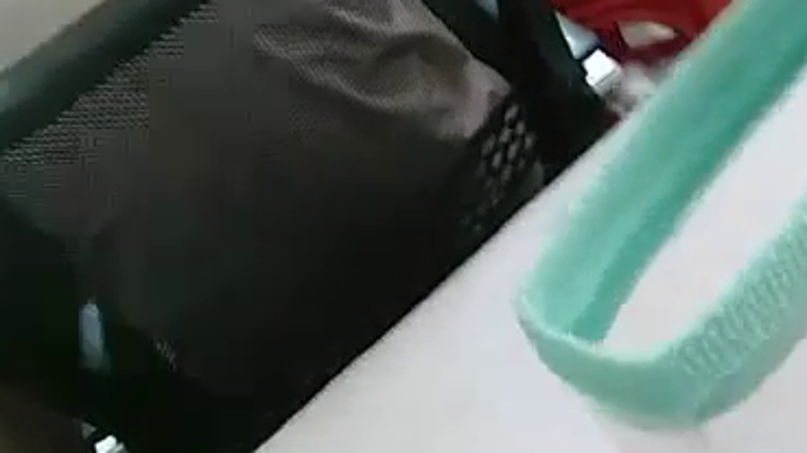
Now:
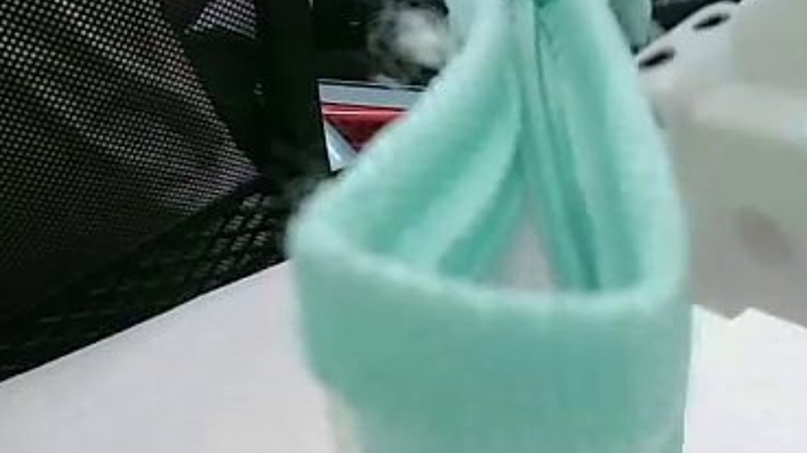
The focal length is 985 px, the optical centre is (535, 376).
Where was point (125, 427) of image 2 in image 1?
[490, 343]
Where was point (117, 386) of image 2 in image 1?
[470, 310]
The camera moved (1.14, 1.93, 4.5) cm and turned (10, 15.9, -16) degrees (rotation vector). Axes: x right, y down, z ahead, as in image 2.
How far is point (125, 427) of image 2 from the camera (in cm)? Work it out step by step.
In image 1: (490, 343)
Lens distortion: small
With the camera's turn undone = (490, 343) rotated by (-10, -15.9, 16) degrees = (193, 466)
Parallax in x = 193 - 125 = 68 px
Pixels from centre = 193 - 535 = -342 px
Depth = (focal length * move right - pixels from centre * move ahead) / parallax = (985 * 1.14 - (-342) * 4.5) / 68 = (1122.9 - (-1539)) / 68 = 2661.9 / 68 = 39.1 cm
